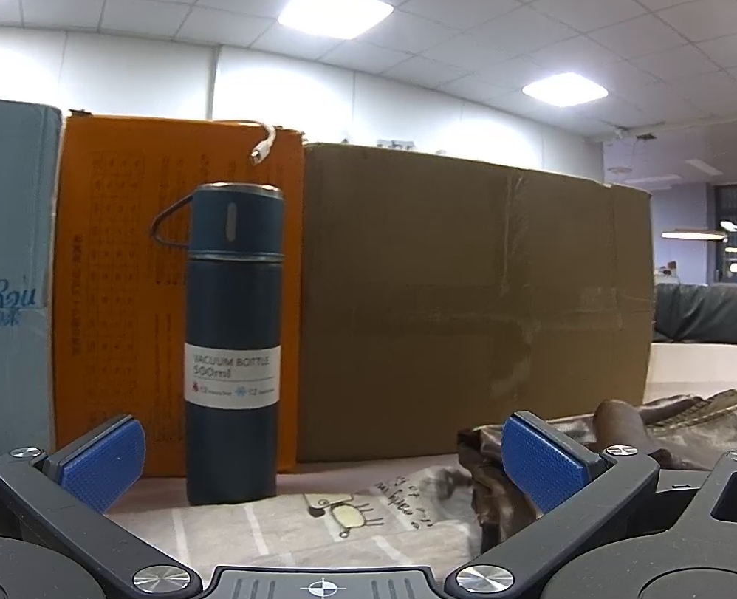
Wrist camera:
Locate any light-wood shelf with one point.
Light-wood shelf not found.

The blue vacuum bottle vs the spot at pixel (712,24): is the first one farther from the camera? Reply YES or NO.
NO.

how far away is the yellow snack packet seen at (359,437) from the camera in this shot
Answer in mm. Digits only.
Not in the image.

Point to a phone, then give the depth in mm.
Not in view.

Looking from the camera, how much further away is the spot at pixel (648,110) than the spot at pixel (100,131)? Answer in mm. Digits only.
4260

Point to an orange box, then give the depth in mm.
(125,292), 379 millimetres

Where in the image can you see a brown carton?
(472,300)

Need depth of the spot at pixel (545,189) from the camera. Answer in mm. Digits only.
525

